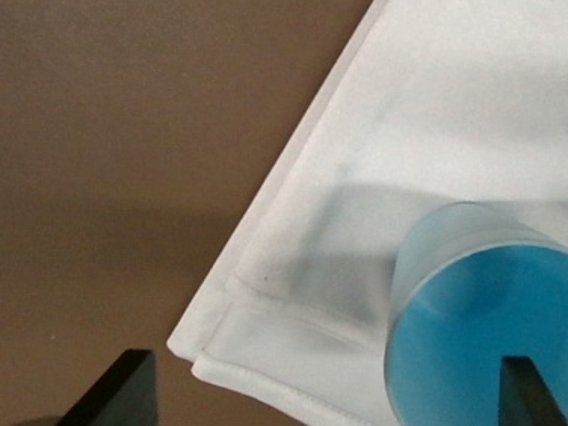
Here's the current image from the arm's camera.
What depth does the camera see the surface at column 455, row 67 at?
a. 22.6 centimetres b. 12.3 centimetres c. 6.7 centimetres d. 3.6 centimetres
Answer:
a
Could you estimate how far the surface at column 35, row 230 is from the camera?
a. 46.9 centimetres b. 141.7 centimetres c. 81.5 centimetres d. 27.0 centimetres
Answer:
d
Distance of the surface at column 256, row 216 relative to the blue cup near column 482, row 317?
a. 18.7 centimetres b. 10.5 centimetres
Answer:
b
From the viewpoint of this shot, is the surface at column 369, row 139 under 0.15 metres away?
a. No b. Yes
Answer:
a
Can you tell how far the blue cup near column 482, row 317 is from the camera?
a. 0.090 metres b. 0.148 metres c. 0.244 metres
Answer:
c
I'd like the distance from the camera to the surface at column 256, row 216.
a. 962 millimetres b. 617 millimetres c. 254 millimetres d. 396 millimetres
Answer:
c
